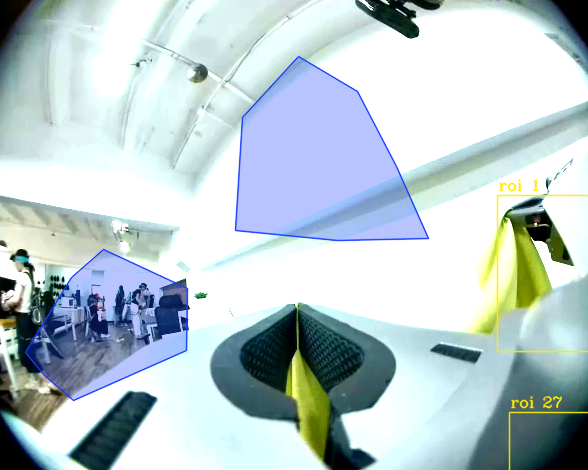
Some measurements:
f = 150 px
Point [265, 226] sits 989 millimeters from the camera.
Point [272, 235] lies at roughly 1009 millimeters from the camera.
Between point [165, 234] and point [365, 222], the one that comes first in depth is point [365, 222].
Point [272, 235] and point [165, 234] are 4825 millimeters apart.
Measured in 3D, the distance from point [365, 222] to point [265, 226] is 613 millimeters.
